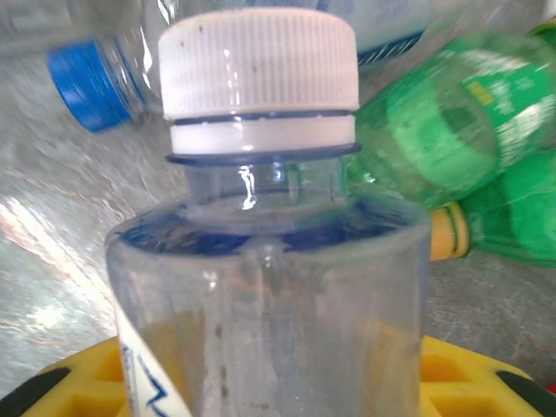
Depth of point column 433, row 171 from the viewer (mm)? Number only.

128

For this image, determine the depth of point column 204, row 201. Give it in mm. Number only.

75

depth check: point column 336, row 122 vs point column 23, row 227, which is farther

point column 23, row 227

I want to know how far point column 91, row 167 is from the camera. Give it in mm. Number only.

159

Measure point column 26, row 311 to point column 293, row 129, straight line. Give it in mm. Number only.

160

What is the depth value of point column 26, row 311 (mm)? Number only.

154

